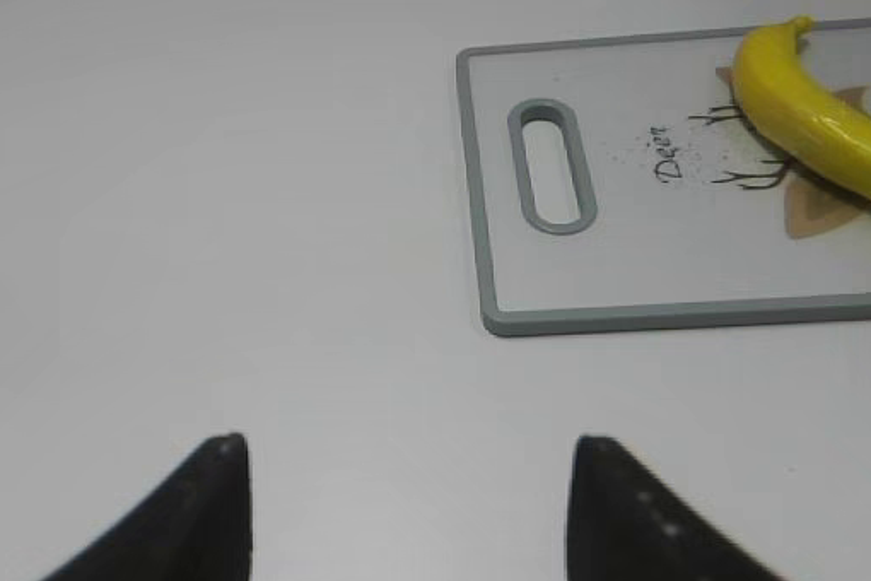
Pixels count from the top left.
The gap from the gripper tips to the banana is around 411 millimeters.
